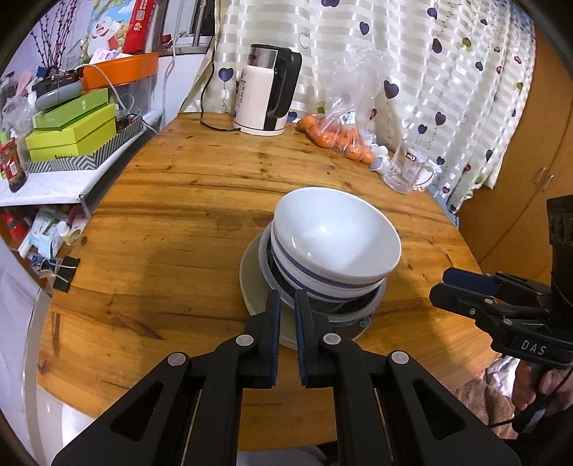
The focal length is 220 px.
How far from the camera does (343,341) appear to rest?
7.5 centimetres

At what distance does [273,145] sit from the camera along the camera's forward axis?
0.48 metres

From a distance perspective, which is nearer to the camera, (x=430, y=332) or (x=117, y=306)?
(x=117, y=306)

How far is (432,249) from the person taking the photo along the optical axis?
35.7 centimetres

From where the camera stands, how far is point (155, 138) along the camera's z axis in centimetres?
41.7

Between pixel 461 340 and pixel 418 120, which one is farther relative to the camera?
pixel 418 120

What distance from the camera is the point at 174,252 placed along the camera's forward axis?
0.24m

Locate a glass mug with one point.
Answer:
[408, 172]

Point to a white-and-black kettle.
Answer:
(266, 96)

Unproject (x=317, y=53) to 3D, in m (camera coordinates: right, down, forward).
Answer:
(0.091, -0.531, 0.453)

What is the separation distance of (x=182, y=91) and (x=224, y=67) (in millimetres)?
188

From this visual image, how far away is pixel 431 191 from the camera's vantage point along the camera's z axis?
84.3 cm

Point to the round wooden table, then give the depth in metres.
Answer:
(178, 214), 0.279 metres

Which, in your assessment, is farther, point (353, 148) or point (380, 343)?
point (353, 148)

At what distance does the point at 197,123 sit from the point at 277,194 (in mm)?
369

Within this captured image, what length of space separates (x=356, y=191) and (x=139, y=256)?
1.294ft

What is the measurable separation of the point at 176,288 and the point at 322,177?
33.6cm

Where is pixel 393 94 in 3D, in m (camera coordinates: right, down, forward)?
(0.356, -0.477, 0.541)

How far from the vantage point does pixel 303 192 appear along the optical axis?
0.656ft

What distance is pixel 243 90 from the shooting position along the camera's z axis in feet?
1.44
